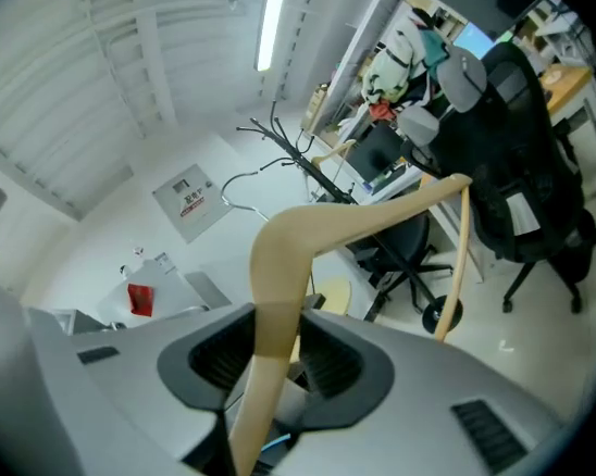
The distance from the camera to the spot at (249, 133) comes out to 1.8 meters.
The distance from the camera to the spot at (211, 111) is 1.6 meters.
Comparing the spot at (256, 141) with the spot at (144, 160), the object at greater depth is the spot at (256, 141).
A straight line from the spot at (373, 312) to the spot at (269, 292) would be 1.7 meters long.
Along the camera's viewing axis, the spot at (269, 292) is 0.1 meters out.
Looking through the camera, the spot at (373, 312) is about 1.5 meters away.
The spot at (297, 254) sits 0.1 meters from the camera.
